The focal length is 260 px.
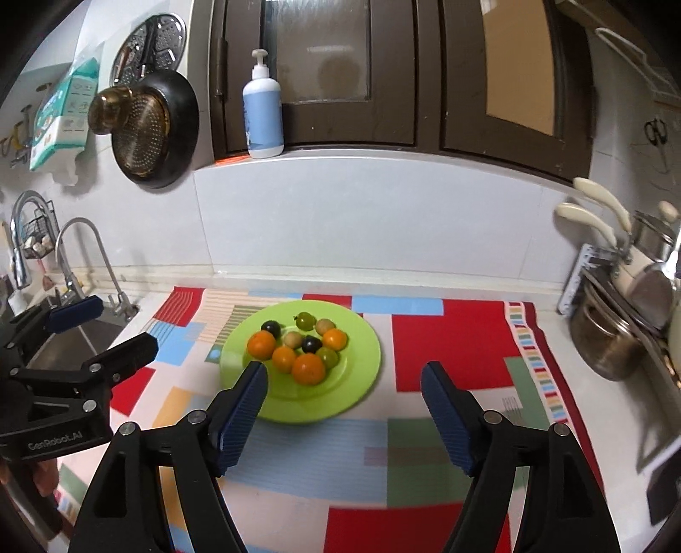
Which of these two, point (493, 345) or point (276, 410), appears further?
point (493, 345)

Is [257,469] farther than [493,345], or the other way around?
[493,345]

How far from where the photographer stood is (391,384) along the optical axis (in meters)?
0.317

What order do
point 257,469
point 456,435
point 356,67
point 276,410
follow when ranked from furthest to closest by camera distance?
point 356,67, point 276,410, point 257,469, point 456,435

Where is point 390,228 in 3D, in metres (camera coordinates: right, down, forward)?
(0.071, -0.100, 0.395)

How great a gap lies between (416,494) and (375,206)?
37.7 cm

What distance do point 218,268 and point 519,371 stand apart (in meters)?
0.554

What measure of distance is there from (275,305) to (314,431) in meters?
0.223

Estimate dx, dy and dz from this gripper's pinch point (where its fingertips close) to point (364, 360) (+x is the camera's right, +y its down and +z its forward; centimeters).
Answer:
(2.5, 5.2, 20.3)

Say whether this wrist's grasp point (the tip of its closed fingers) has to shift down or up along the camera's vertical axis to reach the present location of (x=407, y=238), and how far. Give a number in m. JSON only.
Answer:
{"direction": "up", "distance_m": 0.122}

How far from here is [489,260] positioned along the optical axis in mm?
405

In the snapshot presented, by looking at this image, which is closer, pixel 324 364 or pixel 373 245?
pixel 324 364

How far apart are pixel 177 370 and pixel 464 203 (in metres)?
0.503

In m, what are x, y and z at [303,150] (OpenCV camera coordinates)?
(-0.067, -0.232, 0.380)

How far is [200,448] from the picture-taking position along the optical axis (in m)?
0.060

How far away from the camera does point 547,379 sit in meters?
0.295

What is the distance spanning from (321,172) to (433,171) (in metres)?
0.163

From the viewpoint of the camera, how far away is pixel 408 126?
356mm

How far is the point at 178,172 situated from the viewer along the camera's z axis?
34.4 centimetres

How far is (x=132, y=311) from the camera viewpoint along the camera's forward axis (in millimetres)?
444

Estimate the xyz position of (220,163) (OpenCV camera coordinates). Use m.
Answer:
(-0.211, -0.220, 0.369)

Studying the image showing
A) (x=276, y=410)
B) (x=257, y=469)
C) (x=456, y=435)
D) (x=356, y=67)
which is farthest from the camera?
(x=356, y=67)

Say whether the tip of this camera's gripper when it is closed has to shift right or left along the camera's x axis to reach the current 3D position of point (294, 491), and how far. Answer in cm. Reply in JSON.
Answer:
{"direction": "left", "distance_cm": 5.1}

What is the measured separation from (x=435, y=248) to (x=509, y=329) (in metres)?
0.193

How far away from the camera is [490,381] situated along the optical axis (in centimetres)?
30.8

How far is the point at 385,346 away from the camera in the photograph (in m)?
0.375

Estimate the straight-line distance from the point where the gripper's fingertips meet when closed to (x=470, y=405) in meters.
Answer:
0.066
